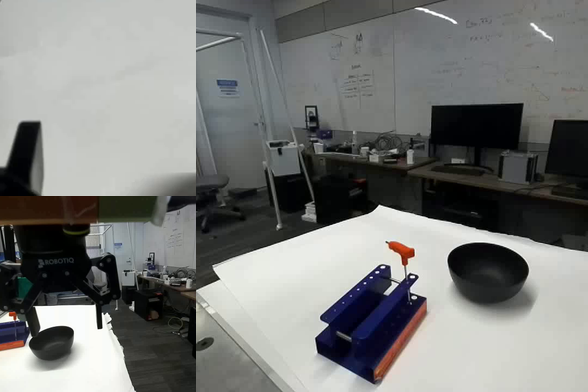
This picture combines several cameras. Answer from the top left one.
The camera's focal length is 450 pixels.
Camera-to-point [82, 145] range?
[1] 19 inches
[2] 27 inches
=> [1] 19 inches
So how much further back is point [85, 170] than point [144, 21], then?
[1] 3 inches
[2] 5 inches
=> [1] 3 inches
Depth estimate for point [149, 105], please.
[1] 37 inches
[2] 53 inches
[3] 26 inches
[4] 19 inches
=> [4] 19 inches
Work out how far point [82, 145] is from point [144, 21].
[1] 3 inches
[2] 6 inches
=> [2] 6 inches
